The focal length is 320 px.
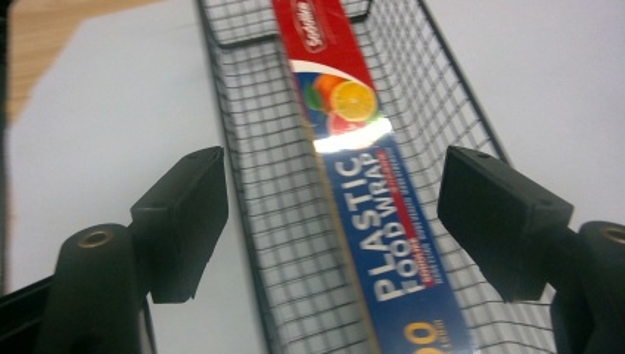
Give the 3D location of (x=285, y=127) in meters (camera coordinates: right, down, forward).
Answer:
(-0.023, -0.041, 0.267)

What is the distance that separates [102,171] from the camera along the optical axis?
0.256m

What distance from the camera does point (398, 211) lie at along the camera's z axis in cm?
18.5

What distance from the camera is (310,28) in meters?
0.229

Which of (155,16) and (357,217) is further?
(155,16)

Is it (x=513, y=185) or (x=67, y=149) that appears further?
(x=67, y=149)

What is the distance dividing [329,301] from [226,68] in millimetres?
215

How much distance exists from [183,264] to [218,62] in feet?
0.790

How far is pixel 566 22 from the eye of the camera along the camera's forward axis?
0.306 meters

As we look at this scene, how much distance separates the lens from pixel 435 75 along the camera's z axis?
0.284m

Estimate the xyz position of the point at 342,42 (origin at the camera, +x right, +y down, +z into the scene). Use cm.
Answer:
(2.1, -9.6, 22.6)

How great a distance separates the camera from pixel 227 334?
0.218 m

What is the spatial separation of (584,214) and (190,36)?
1.199ft

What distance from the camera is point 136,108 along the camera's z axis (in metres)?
0.274

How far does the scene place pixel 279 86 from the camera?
0.280 metres

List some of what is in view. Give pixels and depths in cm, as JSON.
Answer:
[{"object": "box", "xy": [369, 221], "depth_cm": 18.4}]

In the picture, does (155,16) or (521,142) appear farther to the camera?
(155,16)

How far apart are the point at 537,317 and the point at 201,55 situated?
13.36 inches
